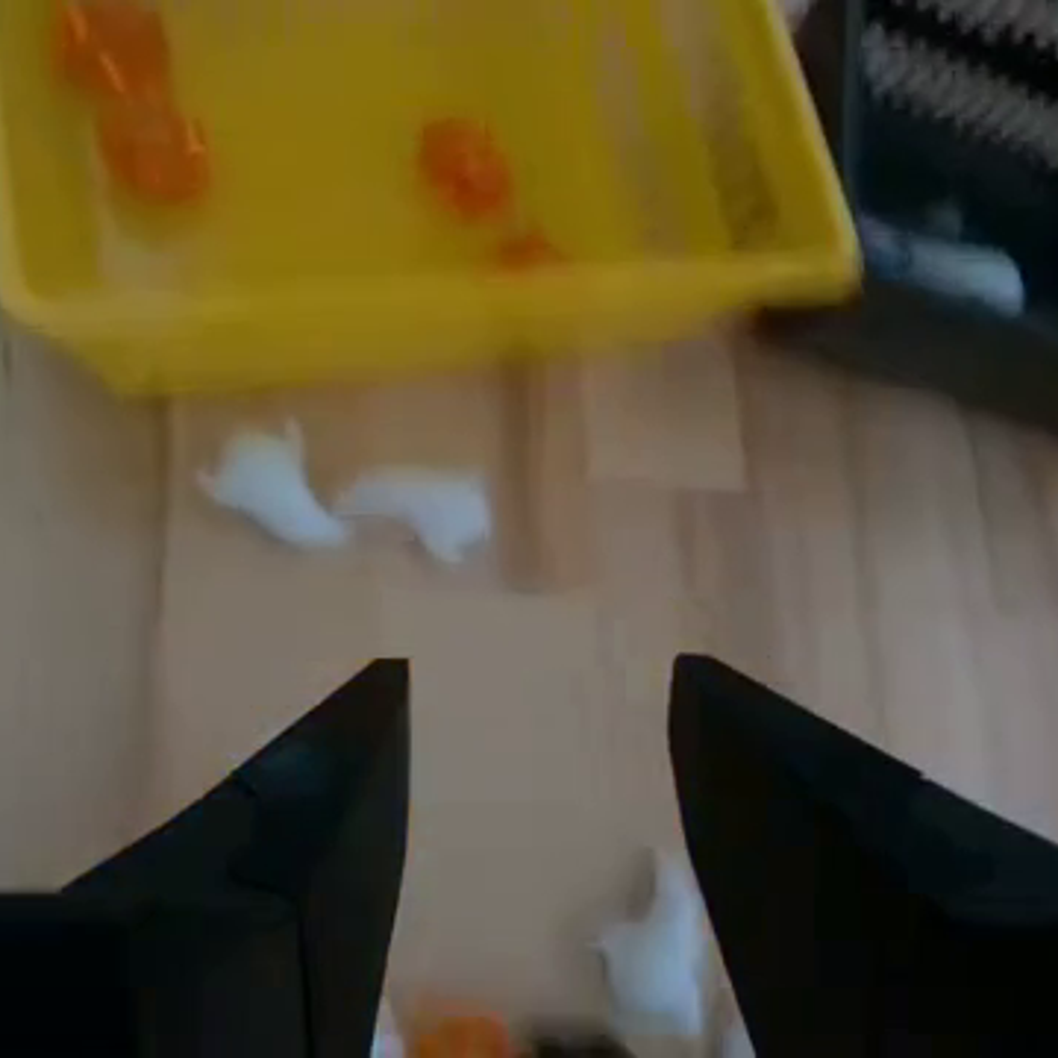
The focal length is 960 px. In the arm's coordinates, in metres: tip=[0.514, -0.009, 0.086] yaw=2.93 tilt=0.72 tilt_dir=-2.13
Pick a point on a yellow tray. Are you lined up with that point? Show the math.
Yellow tray: pixel (439, 310)
Going straight down, the gripper lands at: (367, 756)
Gap right in the image ≈ -0.003 m
Gap up in the image ≈ 0.069 m
Image right, in the arm's axes = (cos(yaw), sin(yaw)) = (cos(2.93), sin(2.93)) = (-0.978, 0.210)
Image up, in the arm's axes = (-sin(yaw), cos(yaw)) = (-0.210, -0.978)
Move = gap right * image right + gap up * image up = -0.003 * (-0.978, 0.210) + 0.069 * (-0.210, -0.978) = (-0.012, -0.068) m
Goal = tip + move = (0.514, -0.009) + (-0.012, -0.068) = (0.502, -0.077) m
Length of the move = sqrt((-0.012)^2 + (-0.068)^2) = 0.069 m
Lined up (within 0.02 m)? 0.069 >= 0.02, so no
